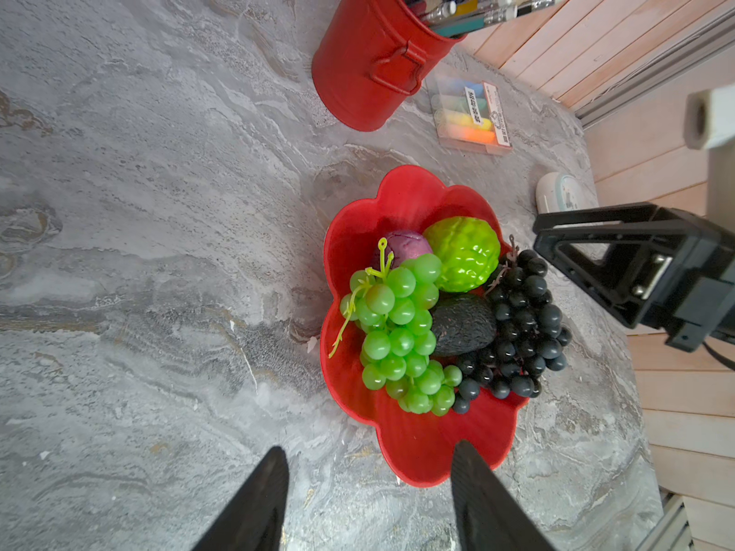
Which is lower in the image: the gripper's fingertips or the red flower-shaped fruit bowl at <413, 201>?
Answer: the gripper's fingertips
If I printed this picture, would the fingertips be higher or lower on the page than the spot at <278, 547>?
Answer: higher
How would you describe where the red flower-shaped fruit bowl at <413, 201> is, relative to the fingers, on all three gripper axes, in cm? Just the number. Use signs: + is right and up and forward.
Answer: [4.6, 2.1, 23.6]
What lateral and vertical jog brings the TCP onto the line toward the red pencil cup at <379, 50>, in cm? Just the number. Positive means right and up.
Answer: [1.2, 13.2]
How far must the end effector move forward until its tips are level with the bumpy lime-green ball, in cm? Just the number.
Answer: 19.8
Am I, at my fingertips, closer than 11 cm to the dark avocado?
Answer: no
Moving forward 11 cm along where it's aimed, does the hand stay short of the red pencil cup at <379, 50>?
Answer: yes
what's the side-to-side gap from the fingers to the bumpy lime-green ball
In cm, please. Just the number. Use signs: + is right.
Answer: 8.5
